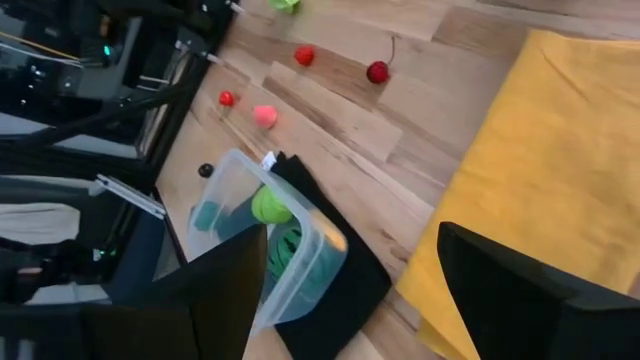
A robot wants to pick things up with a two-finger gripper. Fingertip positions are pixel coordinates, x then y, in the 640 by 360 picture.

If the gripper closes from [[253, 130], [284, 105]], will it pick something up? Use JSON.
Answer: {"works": true}

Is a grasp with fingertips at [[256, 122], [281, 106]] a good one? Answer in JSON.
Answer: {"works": true}

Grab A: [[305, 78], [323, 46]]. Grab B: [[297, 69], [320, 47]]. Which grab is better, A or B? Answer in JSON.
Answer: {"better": "B", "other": "misses"}

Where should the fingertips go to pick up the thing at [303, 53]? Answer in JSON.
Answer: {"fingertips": [[298, 72], [317, 42]]}

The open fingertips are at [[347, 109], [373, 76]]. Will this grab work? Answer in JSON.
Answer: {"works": false, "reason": "finger_hits_object"}

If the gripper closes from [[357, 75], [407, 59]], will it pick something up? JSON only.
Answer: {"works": true}

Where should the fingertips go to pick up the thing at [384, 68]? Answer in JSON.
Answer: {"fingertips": [[366, 91], [394, 56]]}

